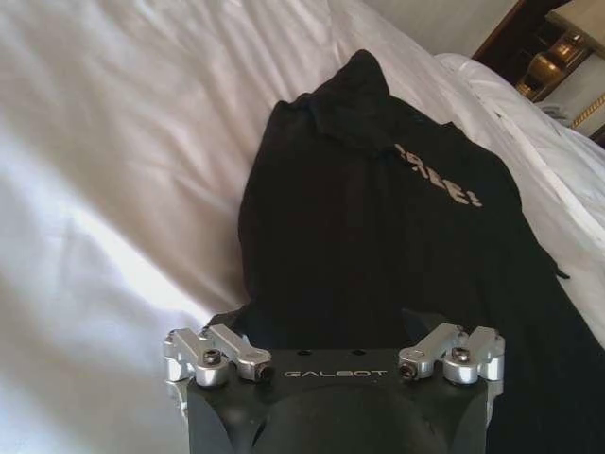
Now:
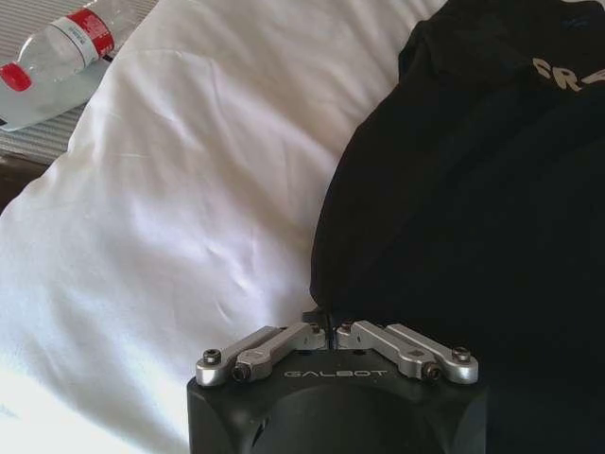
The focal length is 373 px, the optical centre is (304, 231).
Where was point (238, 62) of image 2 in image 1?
[29, 91]
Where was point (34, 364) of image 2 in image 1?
out of view
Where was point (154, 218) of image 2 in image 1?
out of view
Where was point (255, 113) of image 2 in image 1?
[34, 164]
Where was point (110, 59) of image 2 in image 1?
out of view
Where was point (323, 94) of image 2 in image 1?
[153, 156]
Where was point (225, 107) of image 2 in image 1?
out of view
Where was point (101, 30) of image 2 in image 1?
out of view
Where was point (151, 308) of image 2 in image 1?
out of view
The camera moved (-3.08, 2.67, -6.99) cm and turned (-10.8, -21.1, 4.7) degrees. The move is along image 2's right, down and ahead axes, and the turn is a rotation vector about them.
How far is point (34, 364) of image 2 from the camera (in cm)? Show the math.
In image 1: out of view, so can't triangulate
Depth by eye: about 19.1 cm
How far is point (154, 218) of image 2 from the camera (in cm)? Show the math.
In image 1: out of view, so can't triangulate
Depth by eye: about 23.2 cm
